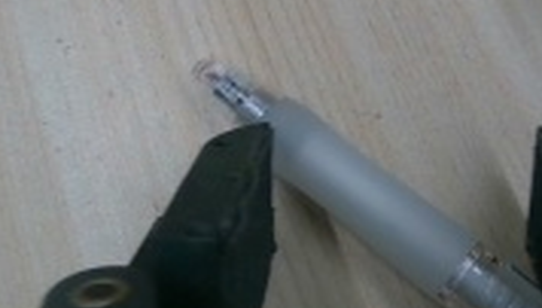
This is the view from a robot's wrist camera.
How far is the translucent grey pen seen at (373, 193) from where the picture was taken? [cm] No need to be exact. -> 11 cm
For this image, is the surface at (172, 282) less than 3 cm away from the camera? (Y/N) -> N
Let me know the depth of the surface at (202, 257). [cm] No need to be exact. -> 7 cm
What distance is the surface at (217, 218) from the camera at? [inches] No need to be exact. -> 3 in
